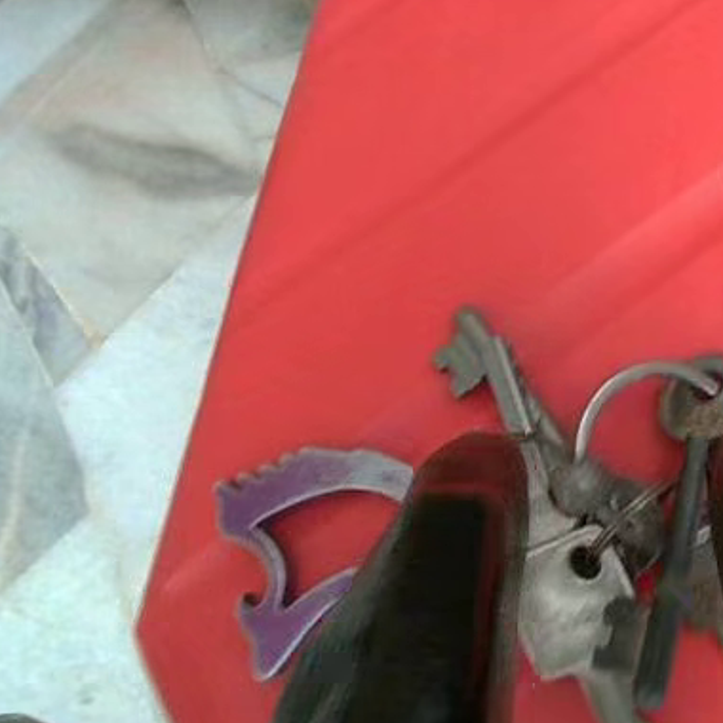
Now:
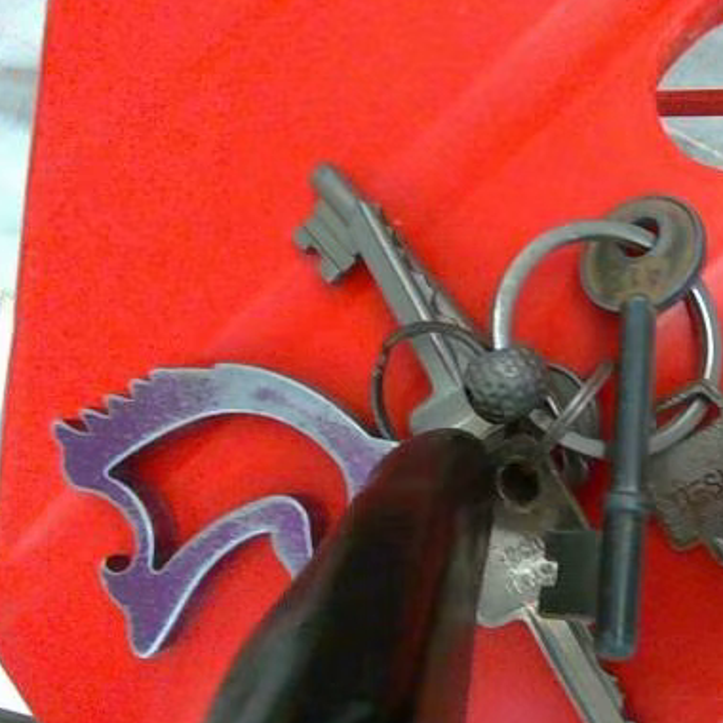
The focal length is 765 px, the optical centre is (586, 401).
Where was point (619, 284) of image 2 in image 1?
[687, 420]
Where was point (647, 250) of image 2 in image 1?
[712, 397]
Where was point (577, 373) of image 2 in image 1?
[644, 485]
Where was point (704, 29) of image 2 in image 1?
out of view
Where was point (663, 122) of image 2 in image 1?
out of view
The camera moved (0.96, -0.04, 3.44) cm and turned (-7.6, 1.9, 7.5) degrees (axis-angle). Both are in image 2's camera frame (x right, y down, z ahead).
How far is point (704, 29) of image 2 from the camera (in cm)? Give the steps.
Same point in image 1: out of view, so can't triangulate
Depth ≈ 11.7 cm
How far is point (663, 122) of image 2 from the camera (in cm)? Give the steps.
Same point in image 1: out of view, so can't triangulate
Depth ≈ 11.7 cm
